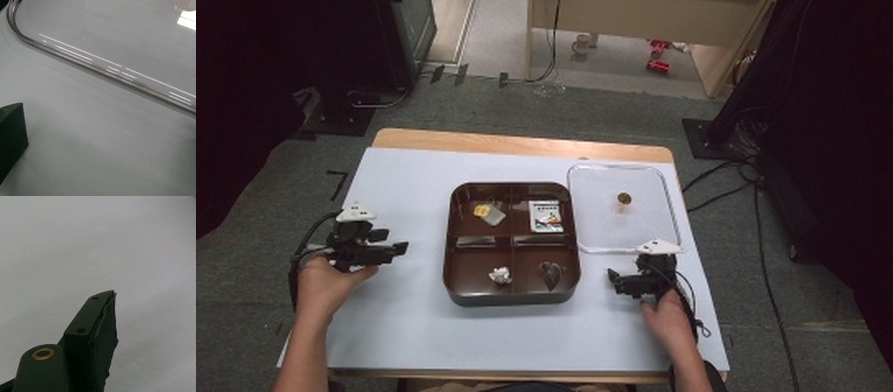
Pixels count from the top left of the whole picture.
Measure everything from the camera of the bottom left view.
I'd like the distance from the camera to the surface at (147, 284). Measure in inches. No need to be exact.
It's roughly 6 in from the lens.
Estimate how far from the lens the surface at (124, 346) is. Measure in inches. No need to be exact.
Estimated at 6 in.
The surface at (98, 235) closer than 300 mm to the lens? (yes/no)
yes
